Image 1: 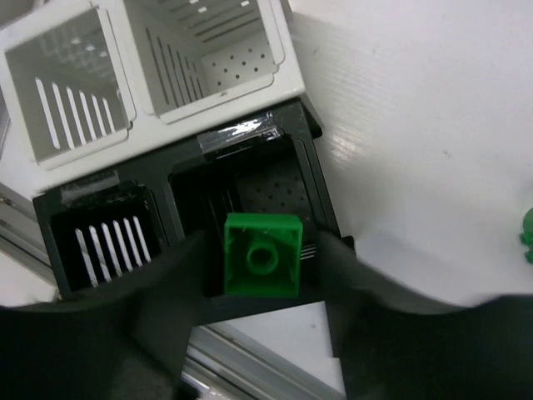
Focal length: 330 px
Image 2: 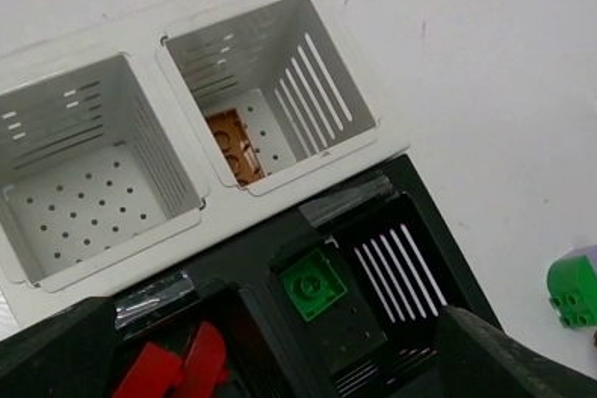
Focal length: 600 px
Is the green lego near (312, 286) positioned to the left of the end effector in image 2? No
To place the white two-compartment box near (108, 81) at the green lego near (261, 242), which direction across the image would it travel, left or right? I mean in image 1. right
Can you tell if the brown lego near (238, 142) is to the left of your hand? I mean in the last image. Yes
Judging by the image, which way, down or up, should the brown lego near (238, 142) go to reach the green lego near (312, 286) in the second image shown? down
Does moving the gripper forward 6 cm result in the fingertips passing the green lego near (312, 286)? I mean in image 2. No
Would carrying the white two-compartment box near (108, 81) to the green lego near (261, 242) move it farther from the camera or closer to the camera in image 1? closer
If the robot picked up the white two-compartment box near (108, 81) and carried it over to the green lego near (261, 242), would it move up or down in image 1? down
